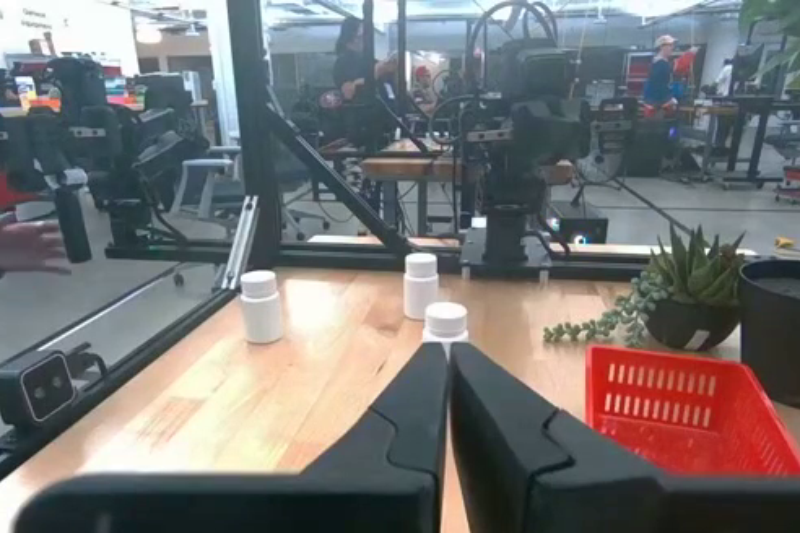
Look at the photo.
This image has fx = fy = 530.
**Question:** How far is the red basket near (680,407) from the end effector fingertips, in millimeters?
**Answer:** 362 mm.

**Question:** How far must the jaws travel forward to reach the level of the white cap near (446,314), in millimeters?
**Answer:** 318 mm.

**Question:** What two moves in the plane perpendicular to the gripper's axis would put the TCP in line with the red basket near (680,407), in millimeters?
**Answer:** Right 205 mm, down 167 mm.

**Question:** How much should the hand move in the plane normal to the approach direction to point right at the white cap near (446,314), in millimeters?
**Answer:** Right 31 mm, down 120 mm.

